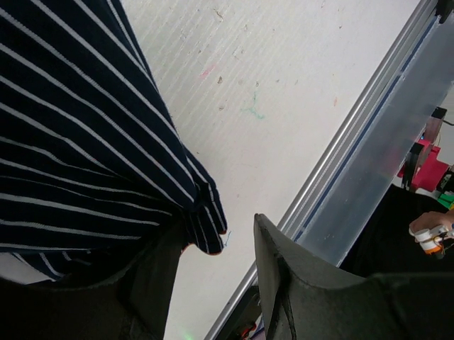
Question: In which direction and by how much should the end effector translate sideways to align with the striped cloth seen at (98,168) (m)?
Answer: That's 0.039 m left.

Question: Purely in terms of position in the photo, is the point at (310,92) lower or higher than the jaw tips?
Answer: In the photo, the point at (310,92) appears higher than the jaw tips.

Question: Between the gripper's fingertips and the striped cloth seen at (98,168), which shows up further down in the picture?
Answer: The gripper's fingertips are further down in the picture.

